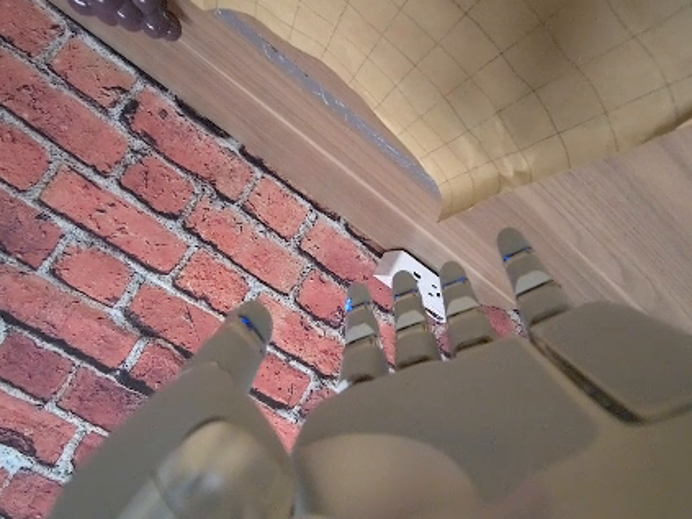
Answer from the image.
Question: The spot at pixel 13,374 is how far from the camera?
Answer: 47.6 centimetres

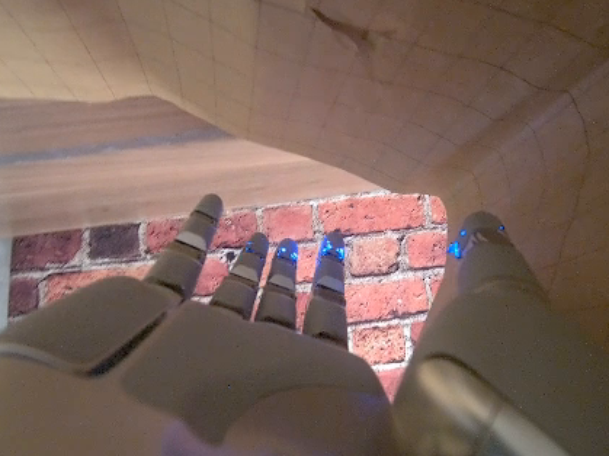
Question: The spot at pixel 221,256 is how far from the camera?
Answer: 54.9 centimetres

